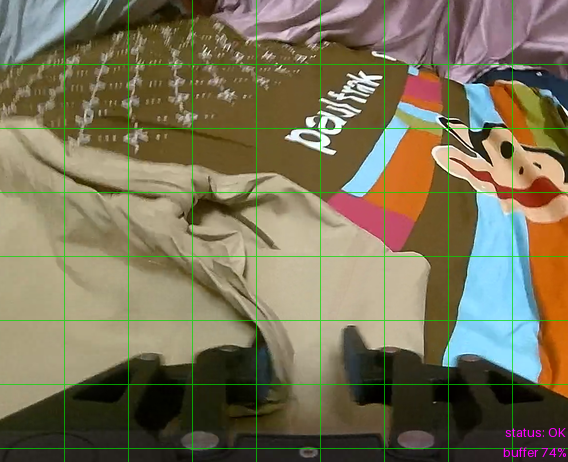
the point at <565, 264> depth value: 30 cm
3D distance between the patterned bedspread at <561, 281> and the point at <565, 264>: 3 cm
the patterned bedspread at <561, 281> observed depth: 29 cm
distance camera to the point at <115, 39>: 73 cm
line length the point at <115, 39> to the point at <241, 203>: 71 cm
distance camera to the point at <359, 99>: 61 cm
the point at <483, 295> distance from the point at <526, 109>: 66 cm
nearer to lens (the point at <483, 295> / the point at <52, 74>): the point at <483, 295>
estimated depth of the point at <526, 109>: 69 cm
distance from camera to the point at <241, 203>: 31 cm
